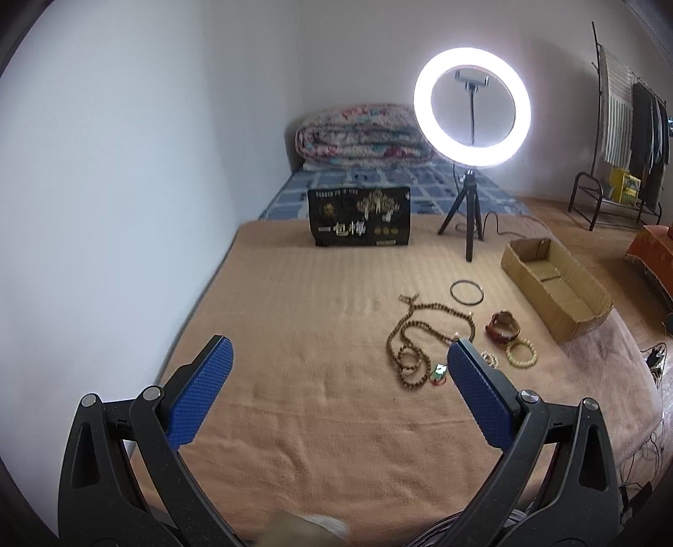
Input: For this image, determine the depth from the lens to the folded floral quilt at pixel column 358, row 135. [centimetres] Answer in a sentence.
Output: Measured from the camera, the folded floral quilt at pixel column 358, row 135 is 116 cm away.
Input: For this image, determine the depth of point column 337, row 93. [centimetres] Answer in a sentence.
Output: Measured from the camera, point column 337, row 93 is 138 cm away.
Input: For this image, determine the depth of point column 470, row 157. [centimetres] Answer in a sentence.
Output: Measured from the camera, point column 470, row 157 is 47 cm away.
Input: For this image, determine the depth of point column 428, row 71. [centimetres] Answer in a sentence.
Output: Measured from the camera, point column 428, row 71 is 37 cm away.
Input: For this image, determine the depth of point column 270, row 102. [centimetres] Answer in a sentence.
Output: Measured from the camera, point column 270, row 102 is 89 cm away.
